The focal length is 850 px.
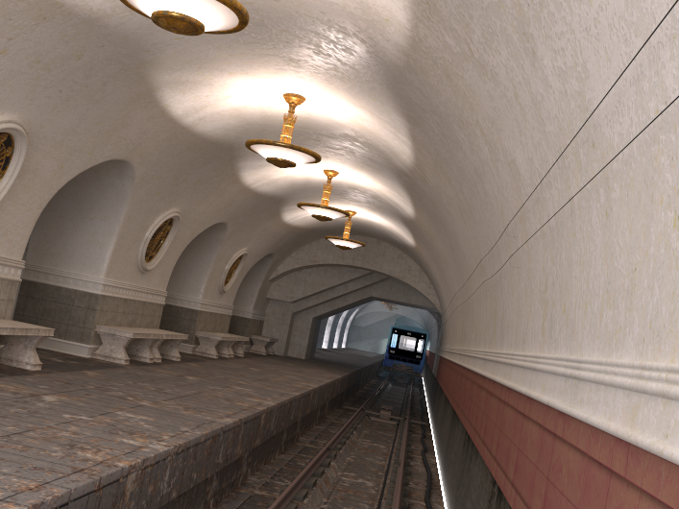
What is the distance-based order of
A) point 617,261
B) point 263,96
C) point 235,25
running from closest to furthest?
point 617,261, point 235,25, point 263,96

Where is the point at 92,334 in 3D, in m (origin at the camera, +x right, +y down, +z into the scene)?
(-3.77, 1.22, 12.92)

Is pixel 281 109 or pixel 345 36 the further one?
pixel 281 109

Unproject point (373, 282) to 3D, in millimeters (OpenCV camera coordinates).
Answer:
(1053, 889, 26809)

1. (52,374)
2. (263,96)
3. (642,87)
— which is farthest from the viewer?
(263,96)

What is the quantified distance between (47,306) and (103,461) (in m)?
7.98

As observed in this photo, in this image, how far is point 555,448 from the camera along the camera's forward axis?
4.09 m

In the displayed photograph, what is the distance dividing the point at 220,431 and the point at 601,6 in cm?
622

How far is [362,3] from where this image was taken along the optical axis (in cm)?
689

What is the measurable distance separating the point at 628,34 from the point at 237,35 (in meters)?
6.64

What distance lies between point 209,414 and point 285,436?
5417 millimetres

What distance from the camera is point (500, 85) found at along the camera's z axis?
5283mm

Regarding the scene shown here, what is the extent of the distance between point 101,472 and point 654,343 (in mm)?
3725

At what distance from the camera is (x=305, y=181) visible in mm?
17001

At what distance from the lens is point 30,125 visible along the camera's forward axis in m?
9.03

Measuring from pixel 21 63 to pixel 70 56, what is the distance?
0.56 m

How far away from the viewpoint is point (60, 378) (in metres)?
9.55

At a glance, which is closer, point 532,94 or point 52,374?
point 532,94

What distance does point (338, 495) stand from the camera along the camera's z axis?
1209 centimetres

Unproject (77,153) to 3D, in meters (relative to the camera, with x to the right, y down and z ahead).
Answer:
(-3.20, -1.24, 10.32)

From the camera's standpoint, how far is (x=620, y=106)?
10.2 ft

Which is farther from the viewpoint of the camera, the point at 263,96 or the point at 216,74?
the point at 263,96

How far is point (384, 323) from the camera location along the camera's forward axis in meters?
62.9
